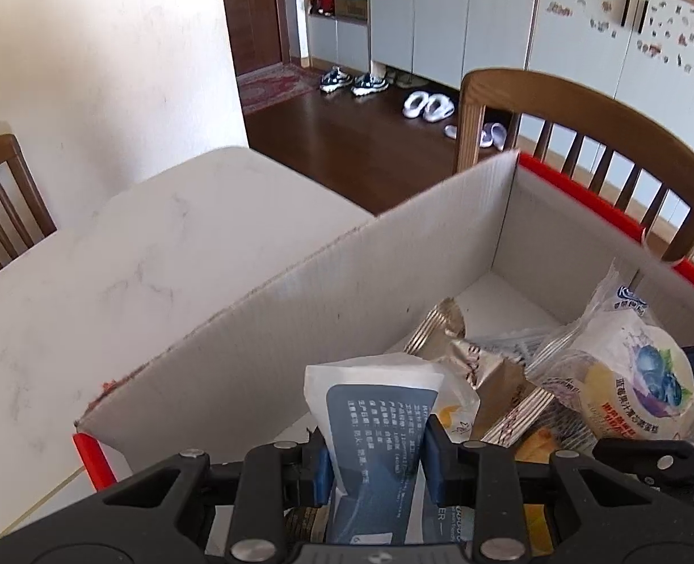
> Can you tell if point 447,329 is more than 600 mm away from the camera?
No
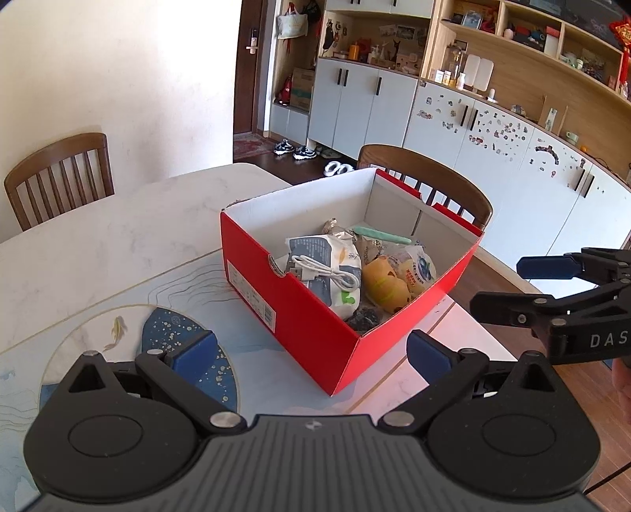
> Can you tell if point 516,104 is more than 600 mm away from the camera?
Yes
